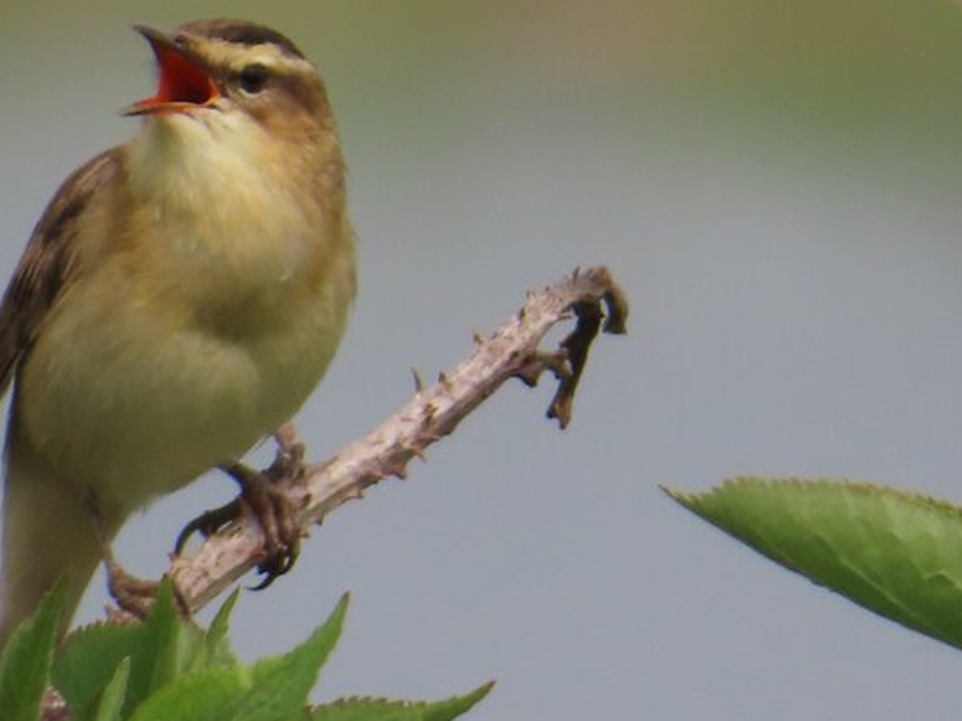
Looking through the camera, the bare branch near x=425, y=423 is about 26.0 in away.
